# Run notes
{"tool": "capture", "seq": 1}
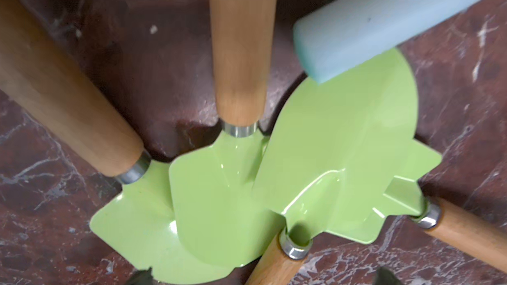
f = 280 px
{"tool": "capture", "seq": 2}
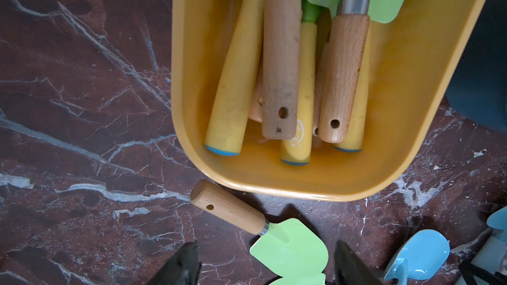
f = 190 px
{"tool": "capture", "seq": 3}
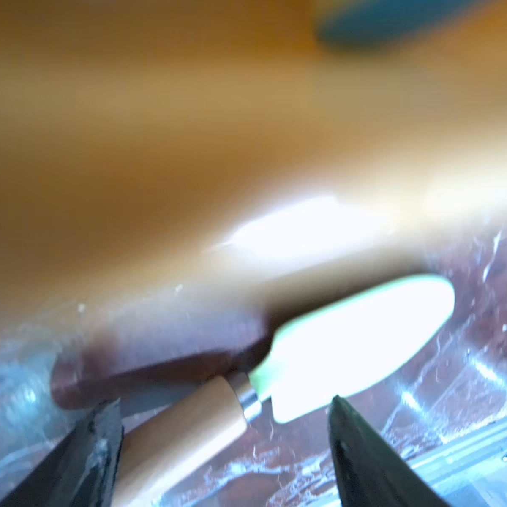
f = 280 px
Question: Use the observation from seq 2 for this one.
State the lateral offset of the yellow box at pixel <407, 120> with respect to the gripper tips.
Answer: 10.4 centimeters to the right

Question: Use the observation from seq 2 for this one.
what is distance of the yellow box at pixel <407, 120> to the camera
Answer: 14.1 centimeters

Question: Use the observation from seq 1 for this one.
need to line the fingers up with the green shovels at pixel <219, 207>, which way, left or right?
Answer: Left

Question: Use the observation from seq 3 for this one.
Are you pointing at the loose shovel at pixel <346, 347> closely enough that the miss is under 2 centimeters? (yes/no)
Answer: No

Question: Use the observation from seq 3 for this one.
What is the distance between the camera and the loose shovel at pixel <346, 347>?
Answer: 13.3 centimeters

